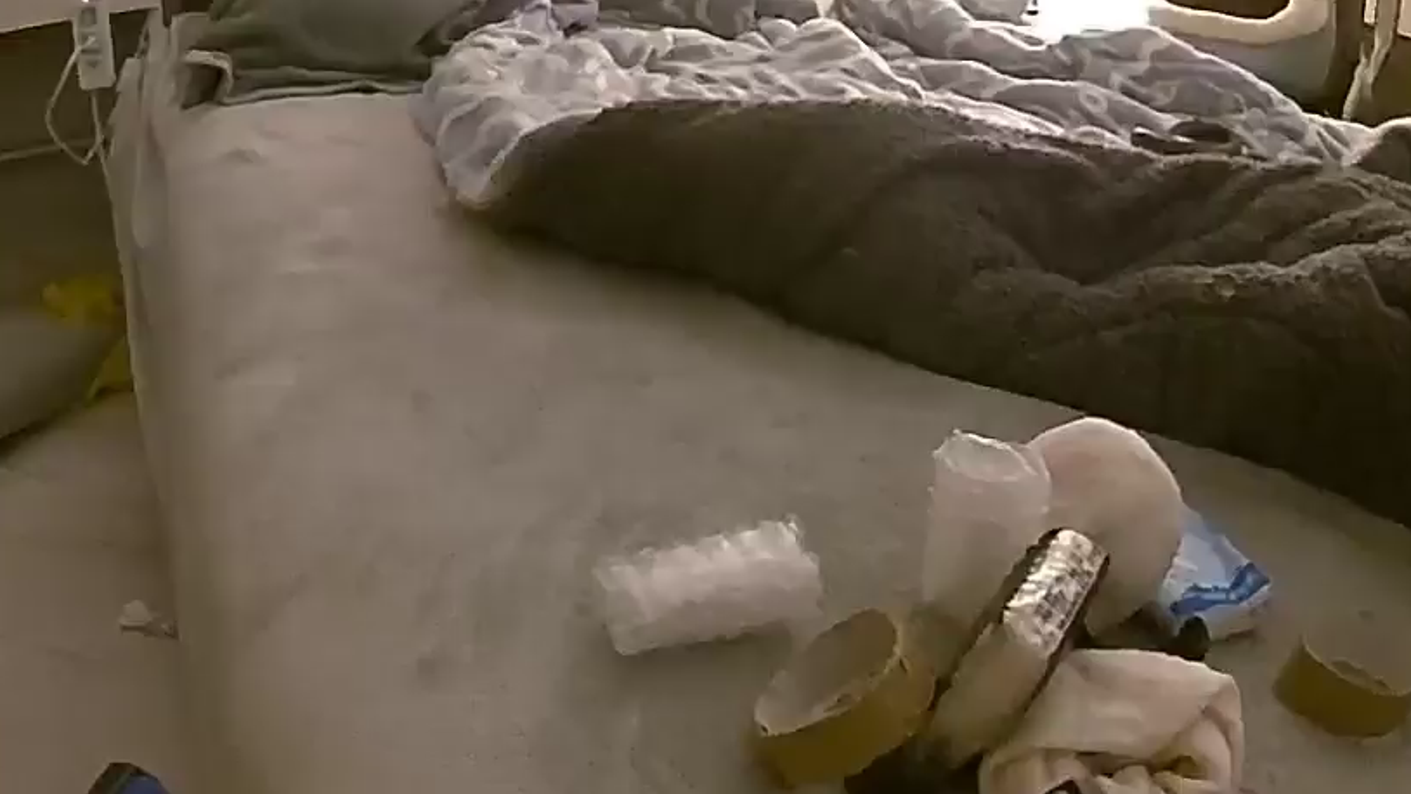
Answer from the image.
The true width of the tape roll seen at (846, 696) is 4.8 cm.
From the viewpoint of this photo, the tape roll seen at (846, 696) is 26.6 cm away.
